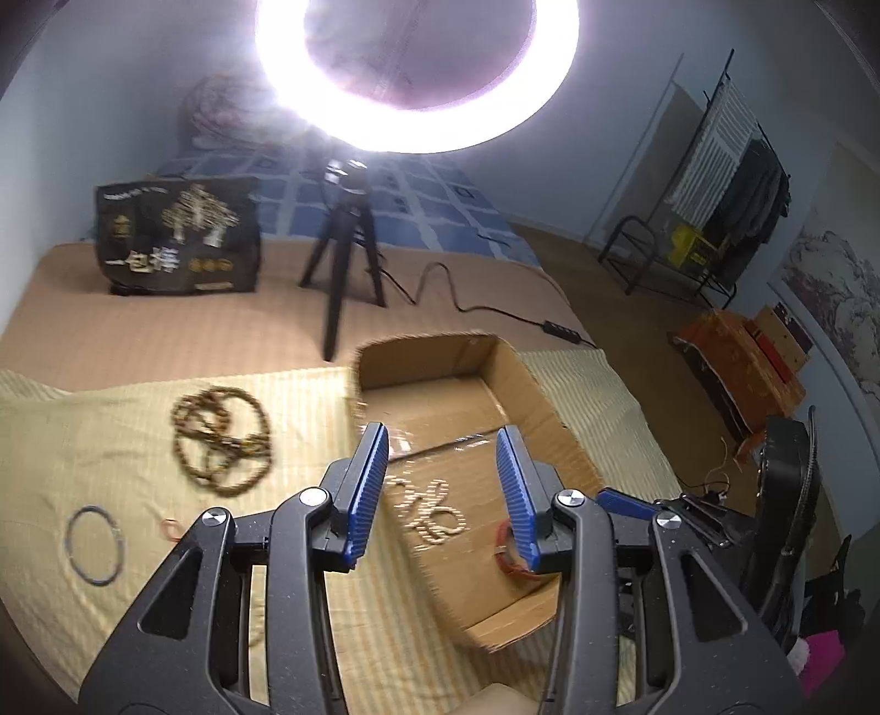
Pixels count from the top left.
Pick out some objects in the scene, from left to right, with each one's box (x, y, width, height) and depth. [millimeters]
brown beaded necklace: [172, 386, 100, 111], 249 mm
black tripod: [299, 160, 87, 202], 306 mm
open cardboard box: [353, 334, 251, 317], 348 mm
white beaded necklace: [385, 477, 83, 67], 277 mm
red bracelet: [494, 519, 50, 61], 239 mm
metal clothes rack: [598, 49, 184, 260], 1835 mm
yellow bag: [667, 224, 51, 52], 1665 mm

